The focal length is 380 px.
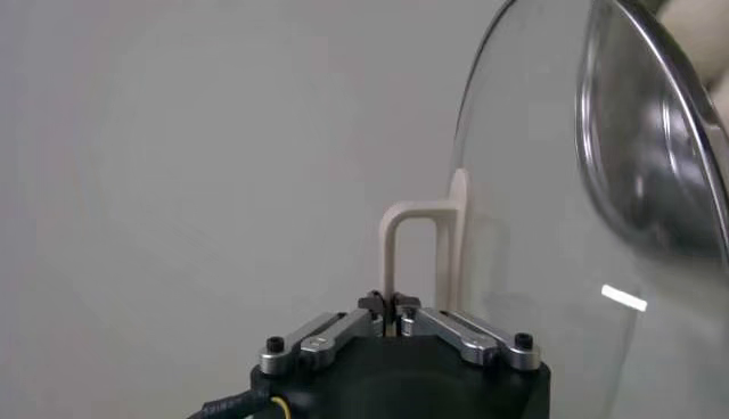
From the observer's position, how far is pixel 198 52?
0.537 meters

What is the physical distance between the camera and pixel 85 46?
0.541 metres

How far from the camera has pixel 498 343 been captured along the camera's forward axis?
0.528 feet

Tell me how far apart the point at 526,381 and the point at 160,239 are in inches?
23.39

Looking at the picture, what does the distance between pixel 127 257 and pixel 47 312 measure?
0.182 m

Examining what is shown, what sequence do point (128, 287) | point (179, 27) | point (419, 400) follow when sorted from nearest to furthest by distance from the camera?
point (419, 400), point (179, 27), point (128, 287)

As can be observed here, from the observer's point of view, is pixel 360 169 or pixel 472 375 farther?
pixel 360 169

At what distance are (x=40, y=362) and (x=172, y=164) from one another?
437 millimetres

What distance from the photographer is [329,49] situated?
53.1 cm

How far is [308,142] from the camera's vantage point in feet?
1.795

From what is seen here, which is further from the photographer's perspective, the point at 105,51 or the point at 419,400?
the point at 105,51

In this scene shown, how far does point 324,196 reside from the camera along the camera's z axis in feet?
1.825

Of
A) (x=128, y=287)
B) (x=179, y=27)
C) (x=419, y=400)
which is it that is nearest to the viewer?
(x=419, y=400)

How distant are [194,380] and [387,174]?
48.4 centimetres

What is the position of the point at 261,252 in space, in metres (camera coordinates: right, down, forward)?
(-0.166, 0.061, 0.580)

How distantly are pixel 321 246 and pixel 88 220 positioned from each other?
14.97 inches

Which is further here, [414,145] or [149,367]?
[149,367]

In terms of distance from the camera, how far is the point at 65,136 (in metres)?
0.568

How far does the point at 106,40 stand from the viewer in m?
0.537

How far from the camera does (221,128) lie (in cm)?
54.9

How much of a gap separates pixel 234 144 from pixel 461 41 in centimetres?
35.7

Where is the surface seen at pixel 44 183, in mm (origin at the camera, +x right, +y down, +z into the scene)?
(-507, -46, 580)

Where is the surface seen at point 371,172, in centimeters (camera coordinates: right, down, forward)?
(0.5, -5.9, 54.7)
